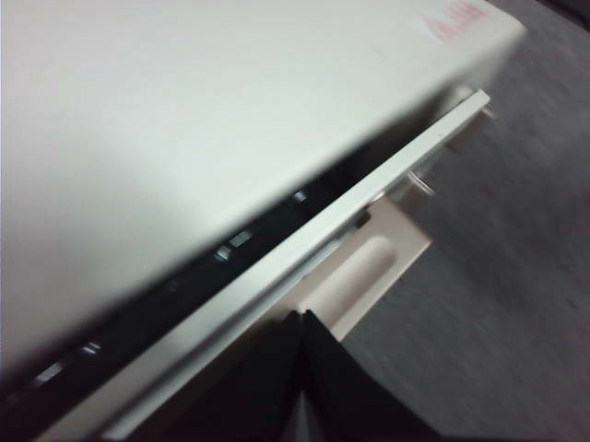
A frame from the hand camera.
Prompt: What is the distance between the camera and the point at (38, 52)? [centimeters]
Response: 14.0 cm

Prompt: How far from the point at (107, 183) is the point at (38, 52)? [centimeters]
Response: 5.9 cm

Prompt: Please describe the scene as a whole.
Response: A large white object with a red marking near one corner extends diagonally across the view, with a dark gap and a narrow pale strip running along its edge. A beige piece with a recessed area projects from beneath the strip, above a dark grey surface. A dark, blurred shape, possibly part of the gripper, appears at the bottom edge.

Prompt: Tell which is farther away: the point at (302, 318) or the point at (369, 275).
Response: The point at (369, 275)

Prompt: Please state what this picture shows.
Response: The picture shows a close, slightly blurred view of a large white object with a dark gap along its side, a thin pale strip beside it, and a beige piece resting near a dark grey surface.

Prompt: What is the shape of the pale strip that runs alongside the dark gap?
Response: The strip is long, narrow and straight.

